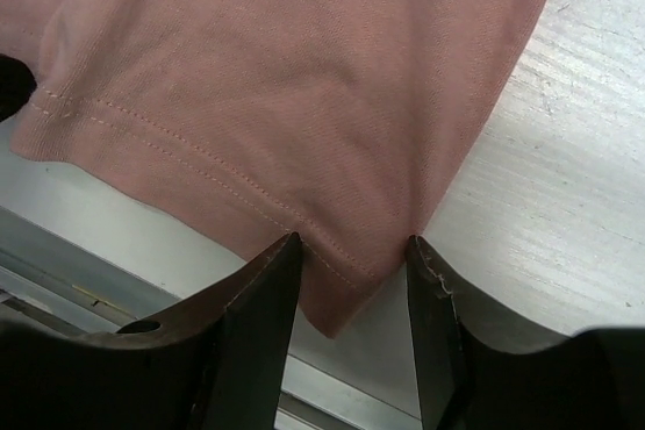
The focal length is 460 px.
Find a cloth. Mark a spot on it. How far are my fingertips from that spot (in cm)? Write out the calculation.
Where the fingertips would meet: pixel (352, 248), depth ≈ 14.9 cm
Cloth: pixel (267, 74), depth ≈ 14.3 cm
Ahead = object depth - fingertip depth = 14.3 - 14.9 = -0.6 cm
Right of the fingertips ≈ -2.7 cm
Down from the fingertips ≈ -5.5 cm
Straight-line distance = √(ahead² + right² + down²) = √((-0.6)² + (-2.7)² + (-5.5)²) = 6.2 cm
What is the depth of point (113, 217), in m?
0.170
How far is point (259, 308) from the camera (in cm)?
9.4
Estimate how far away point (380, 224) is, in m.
0.146
